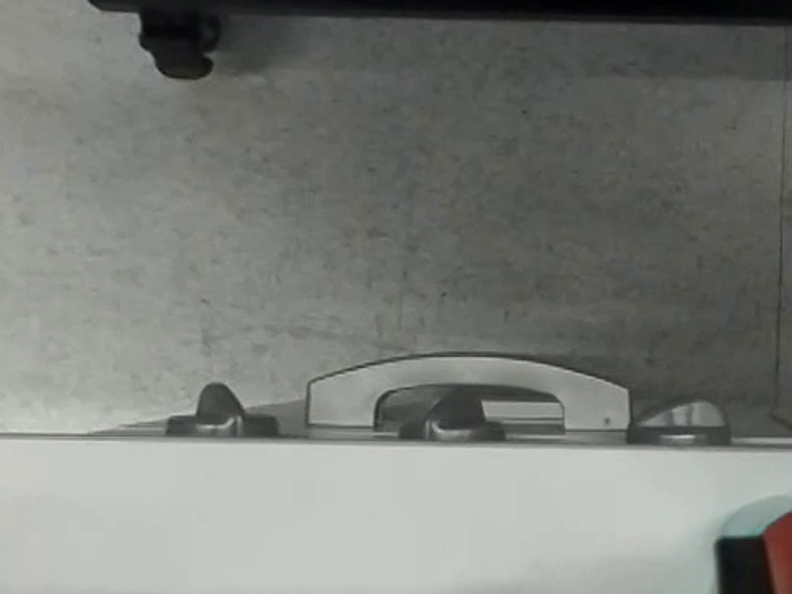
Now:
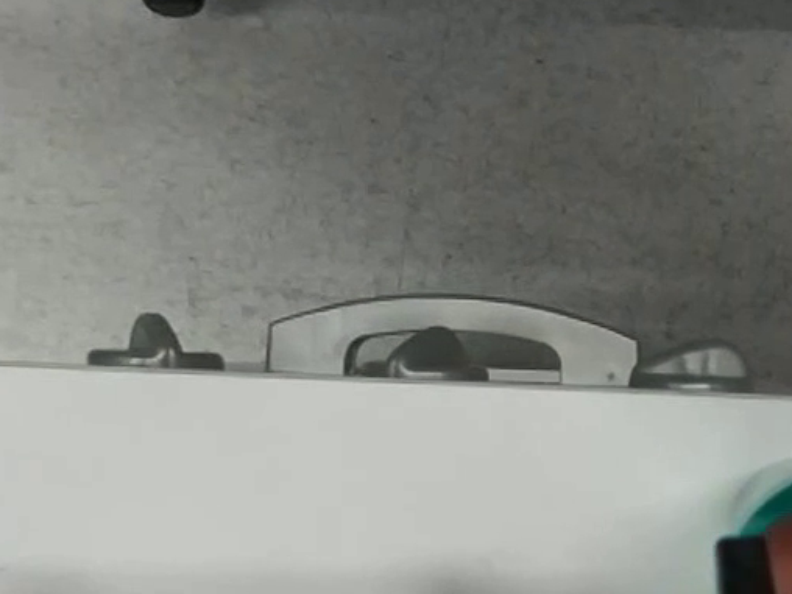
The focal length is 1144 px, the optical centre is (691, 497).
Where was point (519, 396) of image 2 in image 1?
[538, 454]
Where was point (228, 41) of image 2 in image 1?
[234, 99]
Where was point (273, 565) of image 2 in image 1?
out of view
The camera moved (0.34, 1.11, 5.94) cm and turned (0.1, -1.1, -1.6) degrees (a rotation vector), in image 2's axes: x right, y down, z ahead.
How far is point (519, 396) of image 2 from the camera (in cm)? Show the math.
Match in image 1: (538, 454)
Lens distortion: small
With the camera's turn undone = (538, 454) rotated by (-0.1, 1.1, 1.6) degrees = (562, 452)
Parallax in y = 452 − 396 = 56 px
Pixels from centre = 452 − 497 = -45 px
Depth = (focal length × move down − pixels from centre × move ahead) ÷ parallax = (1144 × 1.11 − (-45) × 5.94) ÷ 56 = (1269.84 − (-267.3)) ÷ 56 = 1537.14 ÷ 56 = 27.4 cm
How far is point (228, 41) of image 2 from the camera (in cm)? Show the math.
Match in image 1: (234, 99)
Lens distortion: small
With the camera's turn undone = (234, 99) rotated by (-0.1, 1.1, 1.6) degrees = (271, 92)
Parallax in y = 92 − 41 = 51 px
Pixels from centre = 92 − 497 = -405 px
Depth = (focal length × move down − pixels from centre × move ahead) ÷ parallax = (1144 × 1.11 − (-405) × 5.94) ÷ 51 = (1269.84 − (-2405.7)) ÷ 51 = 3675.54 ÷ 51 = 72.1 cm
